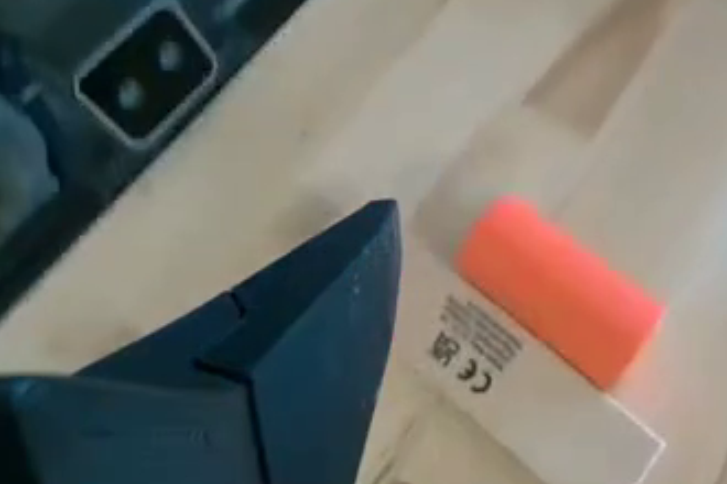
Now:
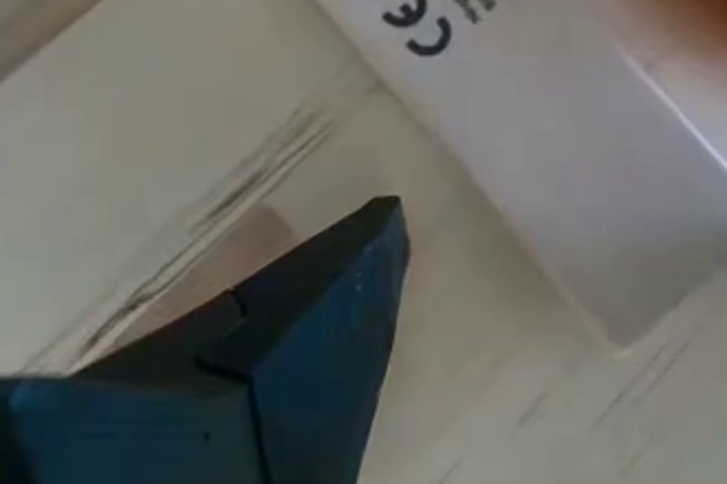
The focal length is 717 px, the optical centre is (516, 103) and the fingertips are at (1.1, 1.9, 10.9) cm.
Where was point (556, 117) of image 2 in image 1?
[549, 414]
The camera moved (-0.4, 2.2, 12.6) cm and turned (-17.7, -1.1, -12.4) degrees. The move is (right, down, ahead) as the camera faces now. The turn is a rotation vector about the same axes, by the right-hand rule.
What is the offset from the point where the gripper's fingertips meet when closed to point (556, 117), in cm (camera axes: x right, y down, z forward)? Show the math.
Same point in image 1: (549, 414)
Lens distortion: too large to triangulate
Estimated depth ≈ 10.4 cm
Right of the camera = (x - centre x) * depth / focal length = (556 - 516) * 10.4 / 717 = 0.6 cm
Down from the camera = (y - centre y) * depth / focal length = (117 - 103) * 10.4 / 717 = 0.2 cm
From the fingertips = (right, down, depth) - fingertips = (0.6, 0.2, 10.4) - (1.1, 1.9, 10.9) = (-0.5, -1.7, -0.5) cm
Would the fingertips close on that exact spot? maybe
